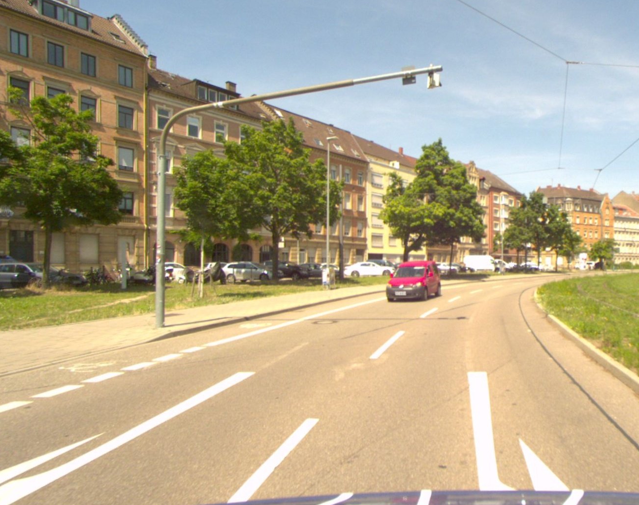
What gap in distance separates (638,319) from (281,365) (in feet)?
29.9

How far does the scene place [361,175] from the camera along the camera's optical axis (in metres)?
59.5

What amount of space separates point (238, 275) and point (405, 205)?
1541 centimetres

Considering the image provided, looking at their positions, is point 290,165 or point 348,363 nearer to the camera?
point 348,363

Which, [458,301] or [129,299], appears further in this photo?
[129,299]

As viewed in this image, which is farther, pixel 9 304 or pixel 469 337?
pixel 9 304

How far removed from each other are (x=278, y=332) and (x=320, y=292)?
12.8 metres

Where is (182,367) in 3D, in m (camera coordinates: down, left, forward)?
(2.01, 2.19, 8.52)

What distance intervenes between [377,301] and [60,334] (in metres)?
12.3

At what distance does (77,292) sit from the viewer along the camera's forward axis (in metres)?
24.2

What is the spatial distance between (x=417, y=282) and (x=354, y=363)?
1188 cm

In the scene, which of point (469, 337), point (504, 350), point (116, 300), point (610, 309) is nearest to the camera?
point (504, 350)

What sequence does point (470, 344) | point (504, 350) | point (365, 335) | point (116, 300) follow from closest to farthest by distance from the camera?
point (504, 350) → point (470, 344) → point (365, 335) → point (116, 300)

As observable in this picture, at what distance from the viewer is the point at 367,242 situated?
195ft

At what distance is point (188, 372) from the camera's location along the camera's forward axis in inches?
317

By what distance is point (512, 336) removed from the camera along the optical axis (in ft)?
29.6

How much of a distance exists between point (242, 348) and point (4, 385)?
363cm

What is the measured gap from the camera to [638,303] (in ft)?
44.4

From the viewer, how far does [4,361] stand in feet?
31.2

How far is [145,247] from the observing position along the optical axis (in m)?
41.7

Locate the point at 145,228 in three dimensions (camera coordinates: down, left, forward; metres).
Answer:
(-1.91, 13.36, 41.61)

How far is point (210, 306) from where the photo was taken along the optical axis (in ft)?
59.1

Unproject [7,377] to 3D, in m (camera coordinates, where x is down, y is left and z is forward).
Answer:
(1.99, 4.68, 8.43)
